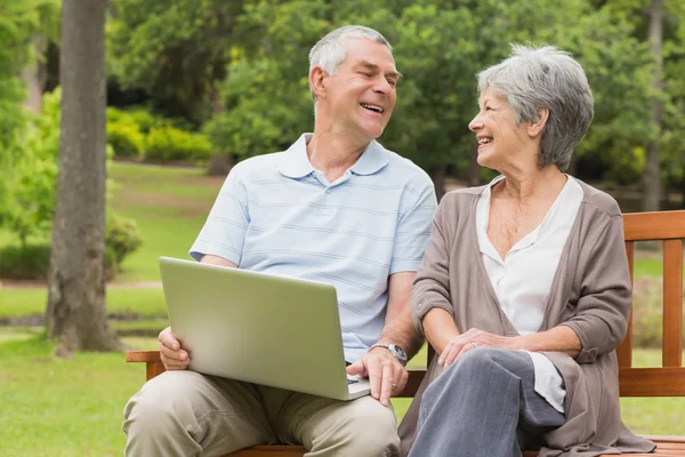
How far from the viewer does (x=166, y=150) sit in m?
36.5

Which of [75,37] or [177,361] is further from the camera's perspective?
[75,37]

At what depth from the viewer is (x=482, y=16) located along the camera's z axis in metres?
17.9

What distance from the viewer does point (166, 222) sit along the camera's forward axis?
2748 cm

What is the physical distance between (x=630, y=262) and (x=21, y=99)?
1001 cm

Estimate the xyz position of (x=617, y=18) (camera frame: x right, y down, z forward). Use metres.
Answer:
(6.38, -4.87, 27.67)

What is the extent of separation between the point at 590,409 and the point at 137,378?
6.89m

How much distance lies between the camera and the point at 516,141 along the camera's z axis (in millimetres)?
3445

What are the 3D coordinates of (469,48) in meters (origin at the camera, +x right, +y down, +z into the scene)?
(1.81, -2.55, 16.91)

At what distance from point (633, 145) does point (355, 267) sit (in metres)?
26.7

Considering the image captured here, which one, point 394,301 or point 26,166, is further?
point 26,166

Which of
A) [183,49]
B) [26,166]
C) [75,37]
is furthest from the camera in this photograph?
[183,49]

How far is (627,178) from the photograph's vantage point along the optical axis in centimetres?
3136

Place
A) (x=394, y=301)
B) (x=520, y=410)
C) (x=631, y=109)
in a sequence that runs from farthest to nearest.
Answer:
(x=631, y=109)
(x=394, y=301)
(x=520, y=410)

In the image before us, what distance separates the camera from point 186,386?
11.1ft

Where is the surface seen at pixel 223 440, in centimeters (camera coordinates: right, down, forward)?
(-34, 61, 342)

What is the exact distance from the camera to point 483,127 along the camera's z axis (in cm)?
346

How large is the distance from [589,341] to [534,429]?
0.30 m

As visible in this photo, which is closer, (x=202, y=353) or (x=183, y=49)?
(x=202, y=353)

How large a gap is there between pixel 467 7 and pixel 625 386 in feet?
49.8

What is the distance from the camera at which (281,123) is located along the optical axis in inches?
728

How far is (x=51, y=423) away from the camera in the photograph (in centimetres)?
736

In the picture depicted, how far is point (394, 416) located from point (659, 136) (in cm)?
2454
